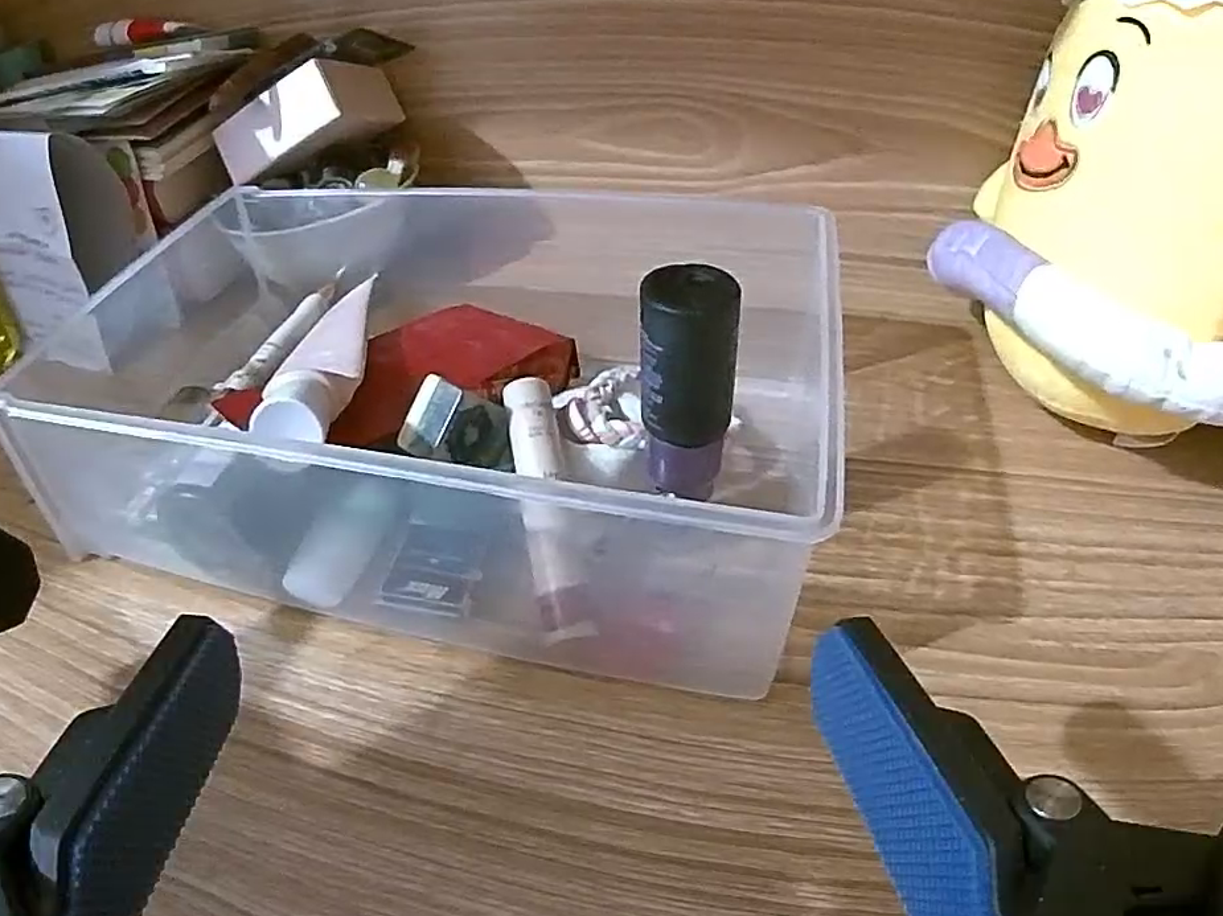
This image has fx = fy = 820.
The longest side of the black cap at (685, 305) is approximately 5 cm.
Straight-line distance, the yellow bunny-eared plush at (1164, 173) to the black cap at (685, 305): 17 cm.
